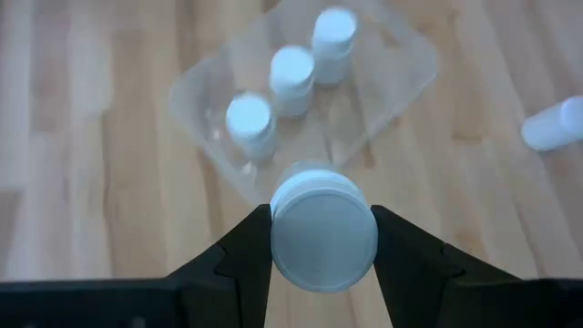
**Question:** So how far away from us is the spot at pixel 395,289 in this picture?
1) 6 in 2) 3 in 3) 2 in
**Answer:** 2

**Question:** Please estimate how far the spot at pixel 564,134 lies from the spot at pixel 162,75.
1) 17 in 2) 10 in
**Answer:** 1

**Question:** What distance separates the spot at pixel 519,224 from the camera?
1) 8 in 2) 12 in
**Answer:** 2

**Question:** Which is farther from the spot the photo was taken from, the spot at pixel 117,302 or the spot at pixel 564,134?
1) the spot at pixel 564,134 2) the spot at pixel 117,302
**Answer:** 1

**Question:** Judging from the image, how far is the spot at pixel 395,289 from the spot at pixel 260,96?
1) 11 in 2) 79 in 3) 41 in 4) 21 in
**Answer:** 1

